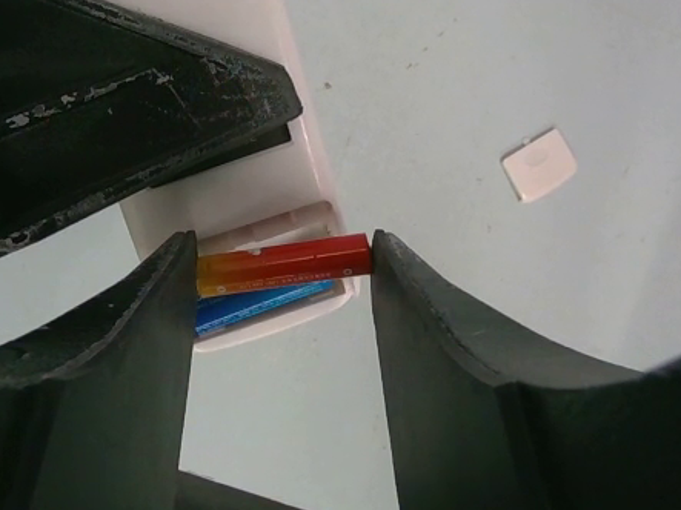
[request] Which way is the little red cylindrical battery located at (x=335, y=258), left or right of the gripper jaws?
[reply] Right
